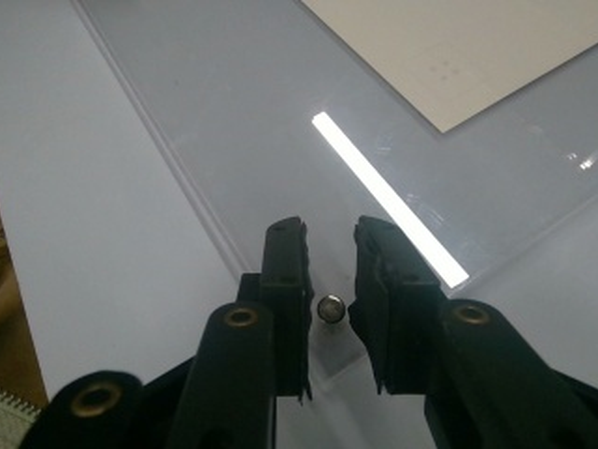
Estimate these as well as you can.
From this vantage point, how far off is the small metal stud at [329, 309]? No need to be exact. 4 in.
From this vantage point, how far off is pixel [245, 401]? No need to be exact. 2 in.
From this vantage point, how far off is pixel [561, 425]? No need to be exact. 2 in.
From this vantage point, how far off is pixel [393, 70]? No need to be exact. 7 in.
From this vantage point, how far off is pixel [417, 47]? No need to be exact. 7 in.
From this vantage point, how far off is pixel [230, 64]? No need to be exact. 7 in.
